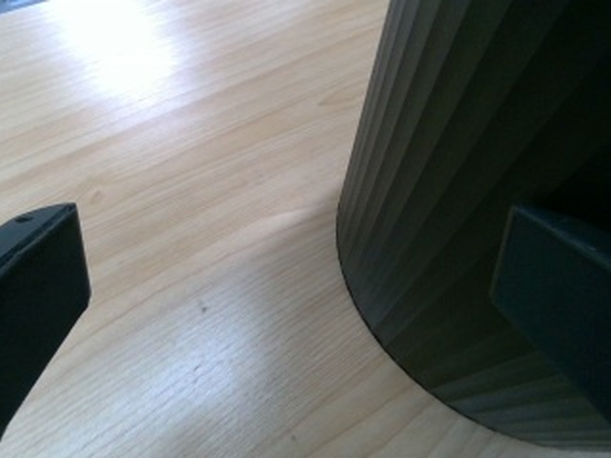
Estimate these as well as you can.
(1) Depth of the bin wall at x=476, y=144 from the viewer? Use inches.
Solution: 3.9 in.
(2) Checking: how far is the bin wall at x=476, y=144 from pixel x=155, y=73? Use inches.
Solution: 9.8 in.
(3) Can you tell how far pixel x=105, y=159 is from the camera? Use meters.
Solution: 0.238 m.
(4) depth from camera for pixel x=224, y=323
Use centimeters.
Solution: 19.6 cm.
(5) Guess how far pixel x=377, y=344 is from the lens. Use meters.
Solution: 0.202 m.
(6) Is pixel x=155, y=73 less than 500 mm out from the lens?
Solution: Yes.
